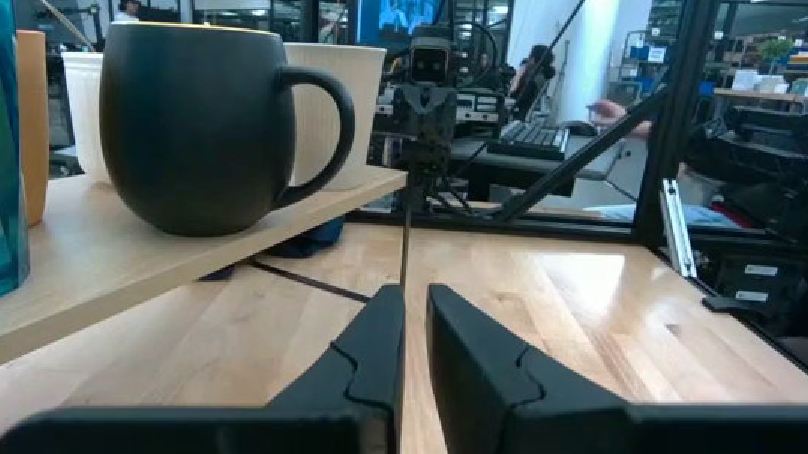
Determine whether the black mug is narrower than 70 millimetres. True or false?
False

What's the depth to the black mug? (in millimetres) Number only.
224

Find the depth of the handle. (in millimetres) Number only.
253

For the log: distance between the black mug @ column 198, row 80 and the handle @ column 296, row 75? (in millimetres) Number only.
51

